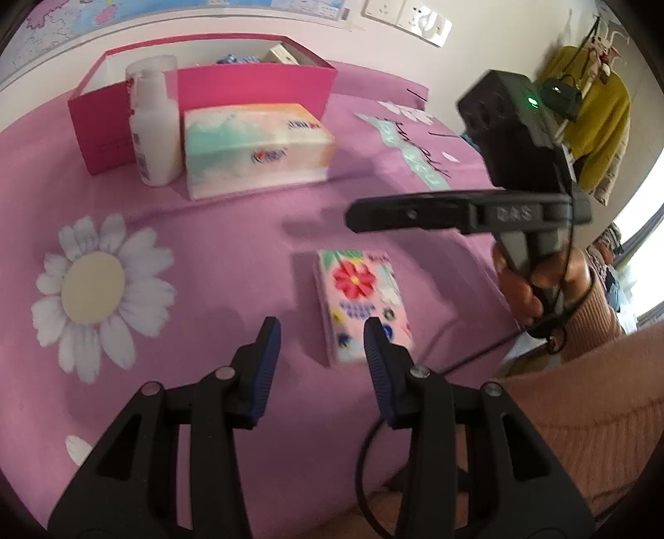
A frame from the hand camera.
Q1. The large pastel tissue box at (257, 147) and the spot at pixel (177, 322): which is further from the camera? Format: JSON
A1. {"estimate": "large pastel tissue box at (257, 147)"}

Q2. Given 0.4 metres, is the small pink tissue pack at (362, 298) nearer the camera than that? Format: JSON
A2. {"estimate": true}

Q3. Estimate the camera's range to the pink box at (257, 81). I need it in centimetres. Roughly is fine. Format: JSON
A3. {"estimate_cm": 20}

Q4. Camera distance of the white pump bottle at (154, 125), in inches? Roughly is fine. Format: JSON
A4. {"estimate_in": 6}

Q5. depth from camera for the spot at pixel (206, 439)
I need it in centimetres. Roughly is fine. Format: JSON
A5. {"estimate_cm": 5}

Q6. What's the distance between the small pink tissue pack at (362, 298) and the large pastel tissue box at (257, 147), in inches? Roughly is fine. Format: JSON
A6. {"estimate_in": 5}

